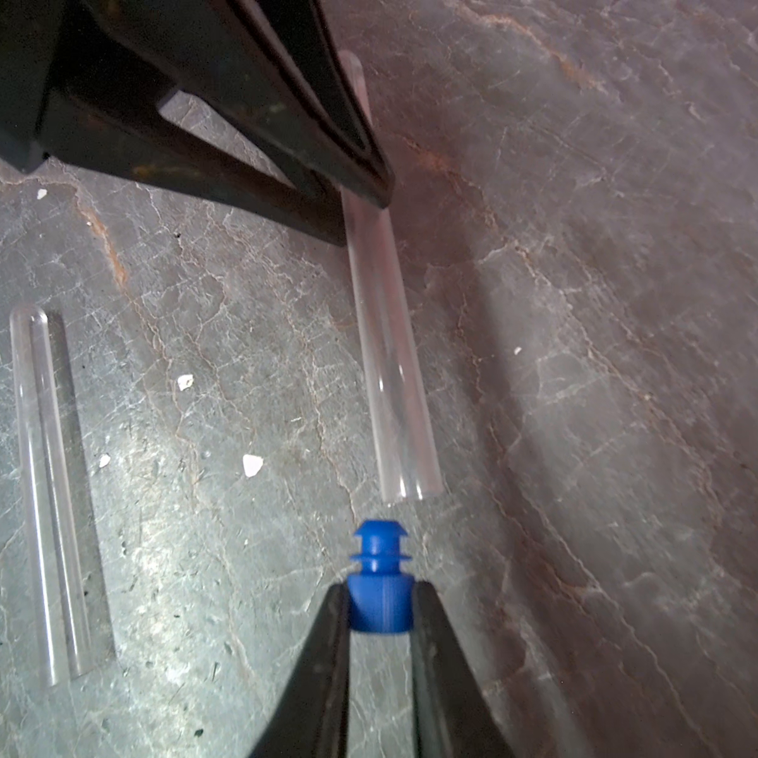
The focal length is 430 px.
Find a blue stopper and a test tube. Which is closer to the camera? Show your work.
Blue stopper: pixel (379, 588), depth ≈ 8.7 cm
Test tube: pixel (63, 627), depth ≈ 15.9 cm
Comparison: 8.7 < 15.9
Closer to the camera: blue stopper
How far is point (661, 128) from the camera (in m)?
0.225
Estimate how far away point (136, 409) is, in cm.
18.8
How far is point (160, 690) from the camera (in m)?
0.150
